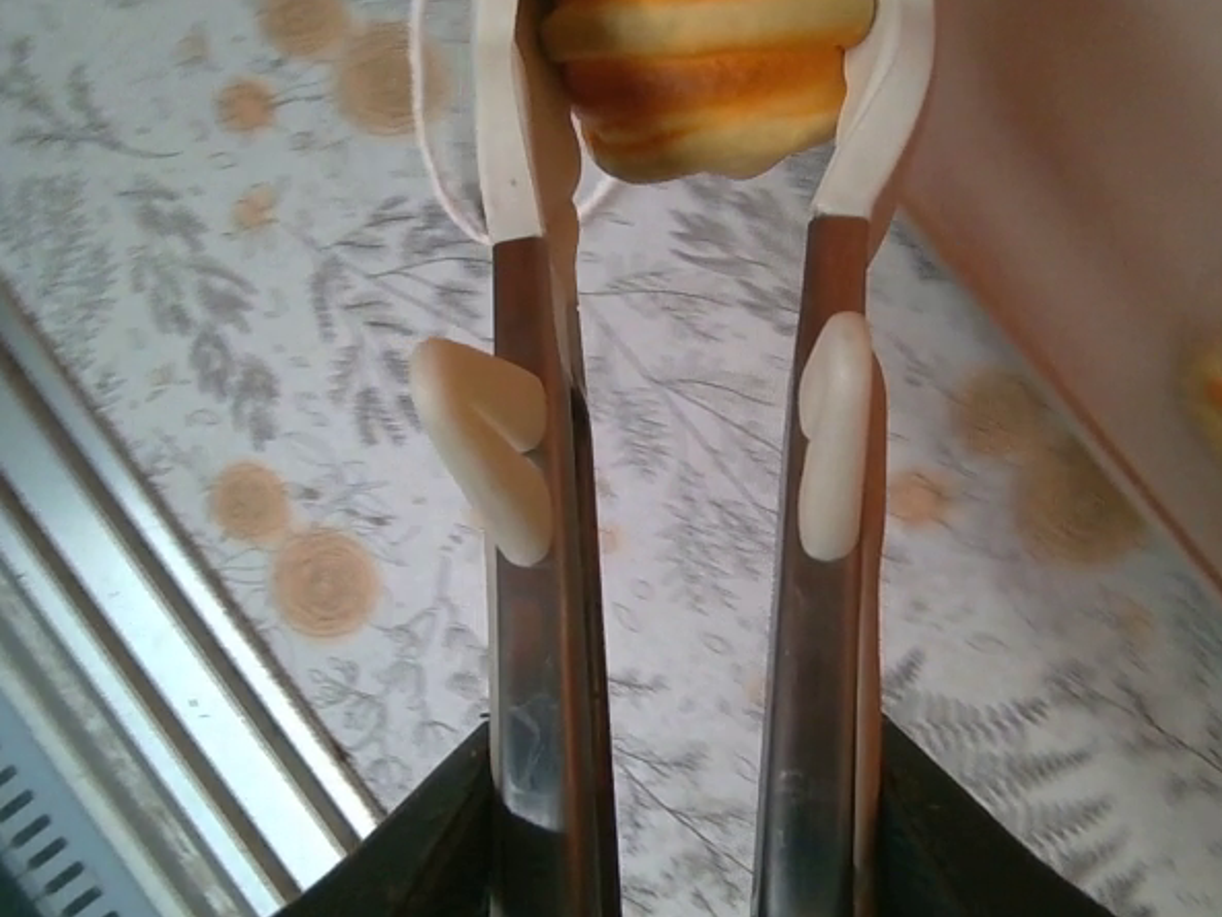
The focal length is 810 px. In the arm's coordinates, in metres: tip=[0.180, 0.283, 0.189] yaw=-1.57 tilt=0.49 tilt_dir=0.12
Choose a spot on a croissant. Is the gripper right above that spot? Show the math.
Croissant: at (707, 95)
Spot straight below the gripper: (706, 583)
Error right in the image ≈ 0.005 m
Error up in the image ≈ 0.088 m
Image right, in the arm's axes = (cos(yaw), sin(yaw)) = (cos(-1.57), sin(-1.57)) = (0.001, -1.000)
Image up, in the arm's axes = (-sin(yaw), cos(yaw)) = (1.000, 0.001)
Move = error right · image right + error up · image up = 0.005 · (0.001, -1.000) + 0.088 · (1.000, 0.001) = (0.088, -0.005) m
New position = tip + move = (0.180, 0.283) + (0.088, -0.005) = (0.268, 0.278) m
Distance to move = √(0.088² + (-0.005)²) = 0.088 m
Lined up (within 0.02 m)? 0.088 ≥ 0.02, so no
